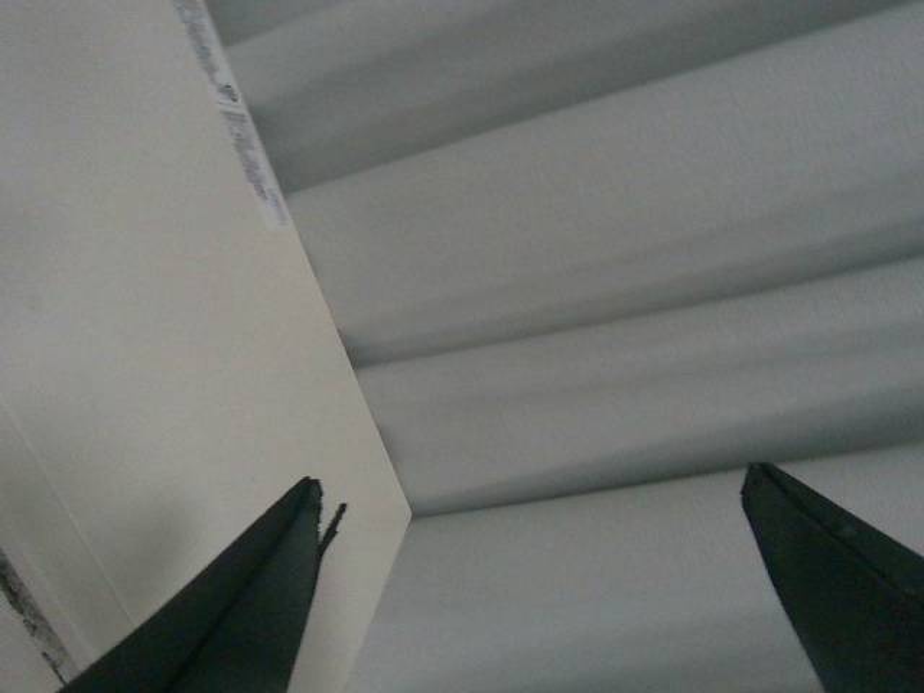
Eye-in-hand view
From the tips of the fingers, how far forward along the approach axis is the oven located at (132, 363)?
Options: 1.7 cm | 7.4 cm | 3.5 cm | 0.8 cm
7.4 cm
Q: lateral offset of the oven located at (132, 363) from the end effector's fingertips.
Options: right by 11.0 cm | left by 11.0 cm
left by 11.0 cm
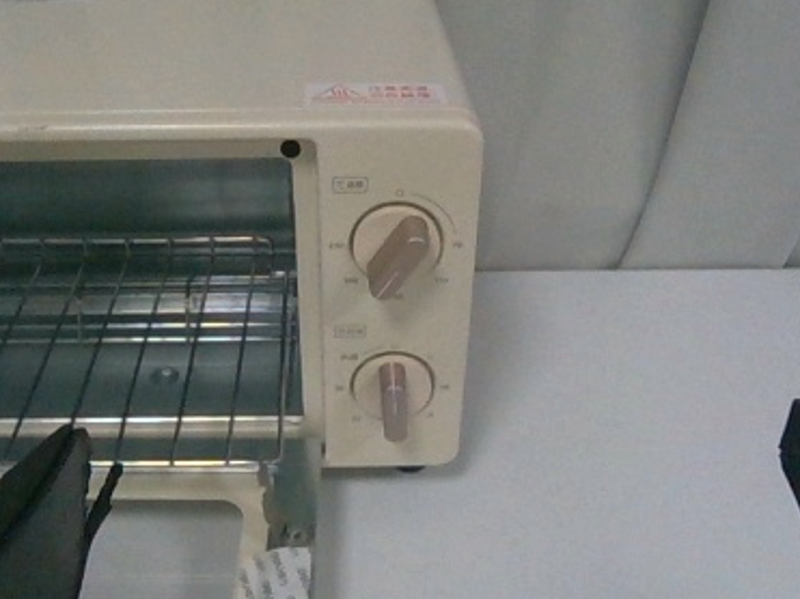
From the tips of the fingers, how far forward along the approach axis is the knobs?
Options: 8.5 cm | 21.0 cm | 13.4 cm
21.0 cm
